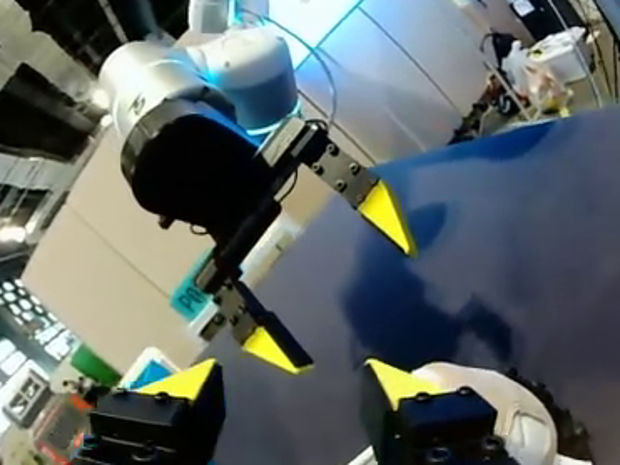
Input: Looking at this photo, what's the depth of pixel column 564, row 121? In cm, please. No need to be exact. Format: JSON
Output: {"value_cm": 34}
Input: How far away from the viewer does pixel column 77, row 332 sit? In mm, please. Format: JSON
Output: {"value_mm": 2147}
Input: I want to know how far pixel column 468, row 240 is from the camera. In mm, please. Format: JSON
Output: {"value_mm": 367}
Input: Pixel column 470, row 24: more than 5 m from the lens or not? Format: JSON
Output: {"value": false}
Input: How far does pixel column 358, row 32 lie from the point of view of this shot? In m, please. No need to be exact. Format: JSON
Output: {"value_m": 2.12}
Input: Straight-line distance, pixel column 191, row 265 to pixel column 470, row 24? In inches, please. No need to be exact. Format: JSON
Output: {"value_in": 112}
